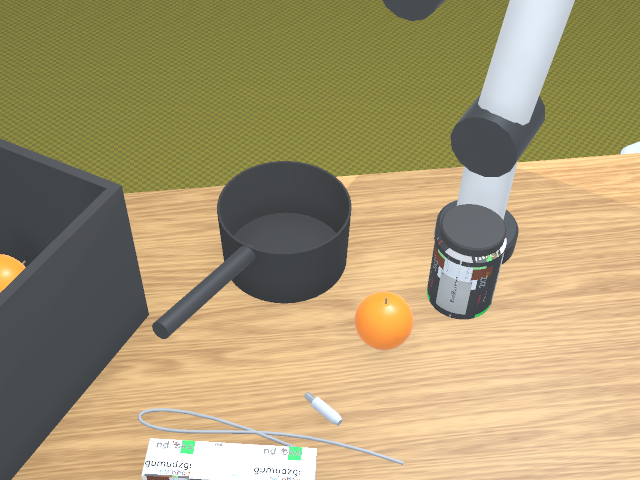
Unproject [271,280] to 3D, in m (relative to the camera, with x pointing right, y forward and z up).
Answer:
(-0.060, 1.035, -0.050)

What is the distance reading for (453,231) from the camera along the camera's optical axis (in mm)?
977

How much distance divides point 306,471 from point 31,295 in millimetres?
329

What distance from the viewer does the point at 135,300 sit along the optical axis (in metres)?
1.006

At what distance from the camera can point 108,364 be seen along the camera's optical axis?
0.998 m

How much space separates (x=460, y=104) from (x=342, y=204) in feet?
5.774

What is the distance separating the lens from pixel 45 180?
93.5cm

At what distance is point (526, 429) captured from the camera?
0.945 metres

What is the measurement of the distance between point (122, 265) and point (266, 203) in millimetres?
268

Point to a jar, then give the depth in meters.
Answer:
[466,261], 0.971 meters

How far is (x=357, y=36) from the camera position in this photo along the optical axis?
3029 mm

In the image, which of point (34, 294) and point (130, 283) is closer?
point (34, 294)

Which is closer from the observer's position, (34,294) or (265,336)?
(34,294)

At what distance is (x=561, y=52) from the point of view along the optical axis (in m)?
2.976

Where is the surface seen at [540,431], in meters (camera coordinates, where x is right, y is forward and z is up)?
(0.249, 0.944, -0.216)

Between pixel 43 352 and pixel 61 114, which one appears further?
pixel 61 114

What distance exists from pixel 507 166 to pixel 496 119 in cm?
6.0

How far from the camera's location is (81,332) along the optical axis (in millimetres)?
920
